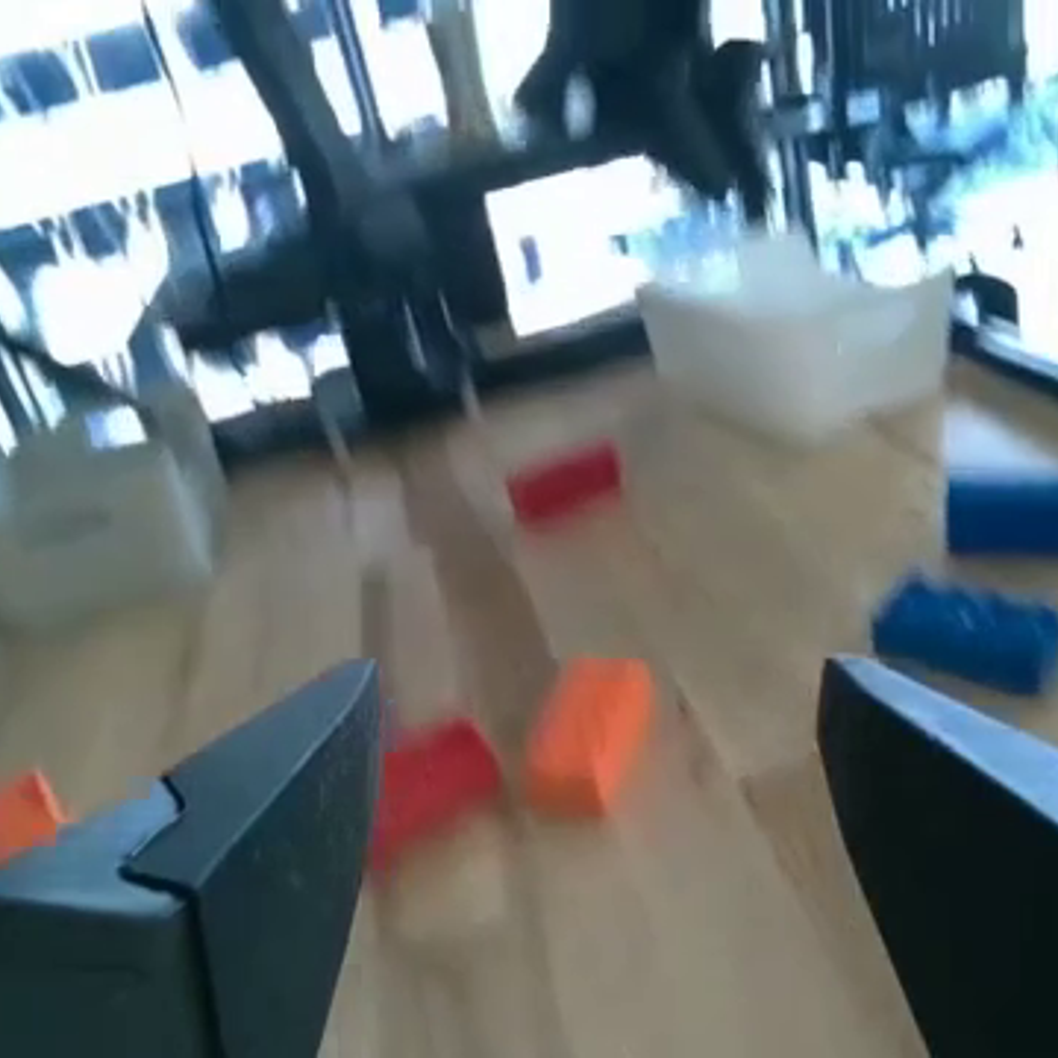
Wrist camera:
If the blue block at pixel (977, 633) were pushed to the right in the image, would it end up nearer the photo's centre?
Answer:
no
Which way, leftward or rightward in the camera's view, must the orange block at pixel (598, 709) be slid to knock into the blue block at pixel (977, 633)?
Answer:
rightward
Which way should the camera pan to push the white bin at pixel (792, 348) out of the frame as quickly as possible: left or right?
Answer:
left
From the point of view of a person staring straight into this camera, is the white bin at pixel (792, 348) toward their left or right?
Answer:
left
